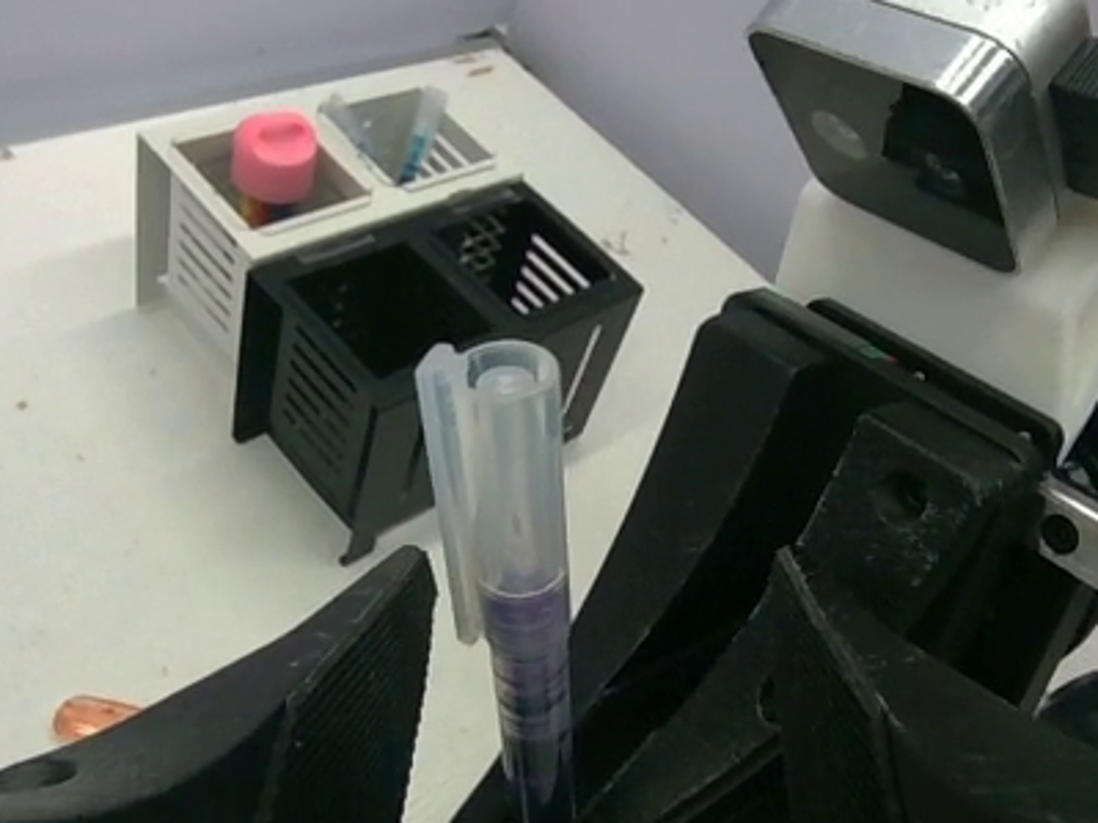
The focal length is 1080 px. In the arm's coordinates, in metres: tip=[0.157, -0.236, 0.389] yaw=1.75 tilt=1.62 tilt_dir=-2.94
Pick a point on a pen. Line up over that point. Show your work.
Pen: at (488, 400)
Spot straight below the gripper: (546, 709)
Gap right in the picture ≈ -0.022 m
Gap up in the picture ≈ -0.006 m (measured parallel to the ground, though from here the point appears above the landing spot)
Picture right, in the arm's axes = (cos(yaw), sin(yaw)) = (cos(1.75), sin(1.75)) = (-0.178, 0.984)
Picture up, in the arm's axes = (-sin(yaw), cos(yaw)) = (-0.984, -0.178)
Move = gap right * picture right + gap up * picture up = -0.022 * (-0.178, 0.984) + (-0.006) * (-0.984, -0.178) = (0.010, -0.021) m
Target = tip + move = (0.157, -0.236) + (0.010, -0.021) = (0.167, -0.257) m
Length of the move = sqrt(0.010^2 + (-0.021)^2) = 0.023 m
Lined up to begin with (within 0.02 m)? 0.023 >= 0.02, so no
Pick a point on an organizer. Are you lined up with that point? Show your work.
Organizer: at (342, 433)
Spot straight below the gripper: (546, 709)
Gap right in the picture ≈ -0.057 m
Gap up in the picture ≈ 0.299 m
Picture right, in the arm's axes = (cos(yaw), sin(yaw)) = (cos(1.75), sin(1.75)) = (-0.178, 0.984)
Picture up, in the arm's axes = (-sin(yaw), cos(yaw)) = (-0.984, -0.178)
Move = gap right * picture right + gap up * picture up = -0.057 * (-0.178, 0.984) + 0.299 * (-0.984, -0.178) = (-0.284, -0.109) m
Target = tip + move = (0.157, -0.236) + (-0.284, -0.109) = (-0.127, -0.345) m
Length of the move = sqrt((-0.284)^2 + (-0.109)^2) = 0.304 m
Lined up (within 0.02 m)? 0.304 >= 0.02, so no
